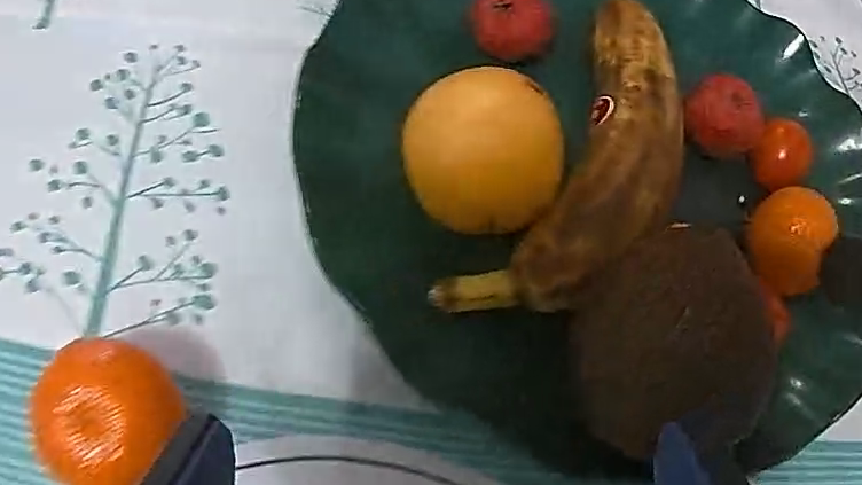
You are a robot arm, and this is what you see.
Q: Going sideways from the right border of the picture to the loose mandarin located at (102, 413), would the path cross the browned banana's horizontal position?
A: yes
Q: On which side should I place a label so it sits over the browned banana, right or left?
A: right
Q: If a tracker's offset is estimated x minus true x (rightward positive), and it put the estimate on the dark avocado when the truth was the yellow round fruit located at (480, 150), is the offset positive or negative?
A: positive
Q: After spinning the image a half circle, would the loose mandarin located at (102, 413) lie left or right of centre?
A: right
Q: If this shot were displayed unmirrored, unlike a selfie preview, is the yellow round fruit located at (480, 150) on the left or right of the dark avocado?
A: left
